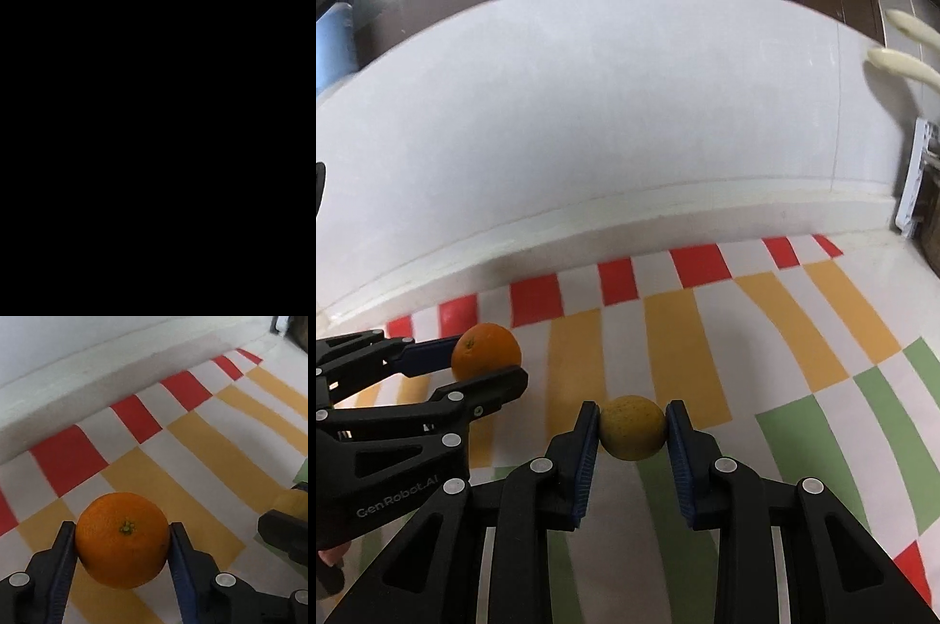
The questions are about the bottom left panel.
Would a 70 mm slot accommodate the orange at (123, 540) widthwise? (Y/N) Y
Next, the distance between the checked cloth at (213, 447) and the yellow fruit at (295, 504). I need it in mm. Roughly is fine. 97
